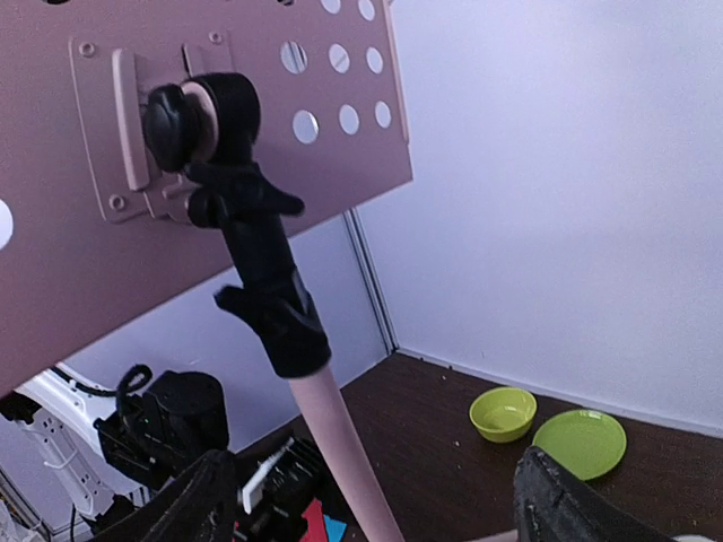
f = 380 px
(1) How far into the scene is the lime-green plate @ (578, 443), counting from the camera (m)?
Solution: In camera coordinates, the lime-green plate @ (578, 443) has a depth of 0.50 m.
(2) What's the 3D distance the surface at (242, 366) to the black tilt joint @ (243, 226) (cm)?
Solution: The distance from the surface at (242, 366) to the black tilt joint @ (243, 226) is 74 cm.
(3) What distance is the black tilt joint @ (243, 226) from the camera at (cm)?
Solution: From where the picture was taken, the black tilt joint @ (243, 226) is about 13 cm away.
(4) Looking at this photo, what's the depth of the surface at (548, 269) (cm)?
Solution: The surface at (548, 269) appears at a camera distance of 59 cm.
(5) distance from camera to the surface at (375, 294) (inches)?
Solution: The distance from the camera to the surface at (375, 294) is 39 in.
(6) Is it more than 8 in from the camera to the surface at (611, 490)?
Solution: yes
